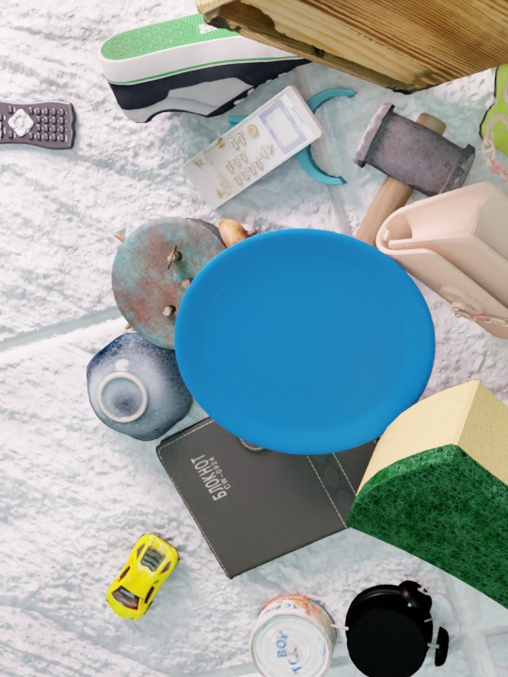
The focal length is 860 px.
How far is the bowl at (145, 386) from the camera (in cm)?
84.4
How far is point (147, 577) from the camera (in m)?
0.882
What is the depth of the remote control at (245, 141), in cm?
78.0
